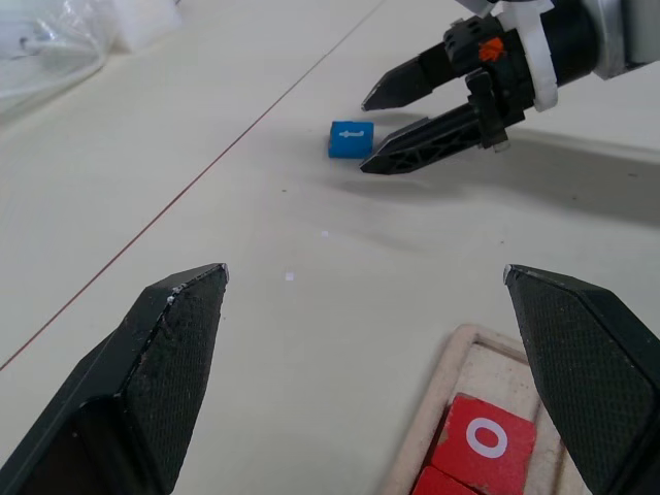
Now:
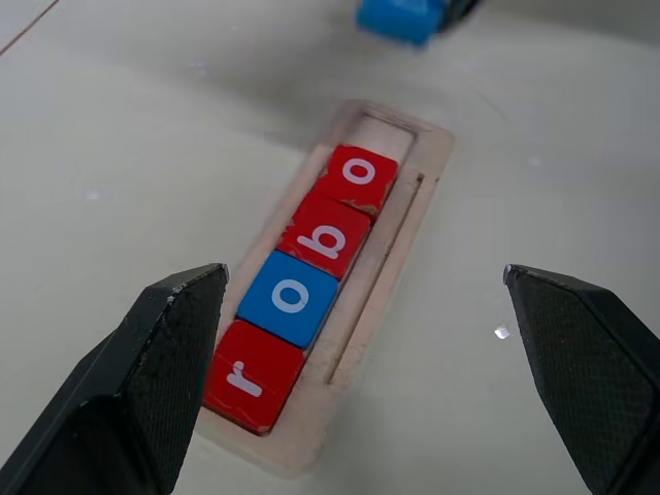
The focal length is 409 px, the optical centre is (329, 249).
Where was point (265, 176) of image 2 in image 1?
[365, 428]
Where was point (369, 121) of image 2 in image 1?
[482, 352]
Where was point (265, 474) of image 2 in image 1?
out of view
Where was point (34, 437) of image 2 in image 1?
on the gripper
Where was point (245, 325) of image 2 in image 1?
out of view
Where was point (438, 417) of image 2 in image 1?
out of view
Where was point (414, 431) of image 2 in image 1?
out of view
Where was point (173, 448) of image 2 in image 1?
on the gripper
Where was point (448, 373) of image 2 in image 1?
out of view
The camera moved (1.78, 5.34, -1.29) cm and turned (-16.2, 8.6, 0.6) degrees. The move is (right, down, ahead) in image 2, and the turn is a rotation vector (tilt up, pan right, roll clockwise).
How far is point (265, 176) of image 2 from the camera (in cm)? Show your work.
In image 1: (365, 428)
Lens distortion: small
Corrected for the turn = (365, 428) rotated by (16.2, -8.6, -0.6) degrees = (304, 302)
Parallax in y = 302 - 176 = 126 px
Pixels from centre = 302 - 249 = 53 px
Depth = (focal length * move down - pixels from centre * move ahead) / parallax = (409 * 5.34 - 53 * (-1.29)) / 126 = (2184.06 - (-68.37)) / 126 = 2252.43 / 126 = 17.9 cm
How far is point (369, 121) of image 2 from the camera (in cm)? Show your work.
In image 1: (482, 352)
Lens distortion: small
Corrected for the turn = (482, 352) rotated by (16.2, -8.6, -0.6) degrees = (412, 231)
Parallax in y = 231 - 121 = 110 px
Pixels from centre = 231 - 249 = -18 px
Depth = (focal length * move down - pixels from centre * move ahead) / parallax = (409 * 5.34 - (-18) * (-1.29)) / 110 = (2184.06 - 23.22) / 110 = 2160.84 / 110 = 19.6 cm
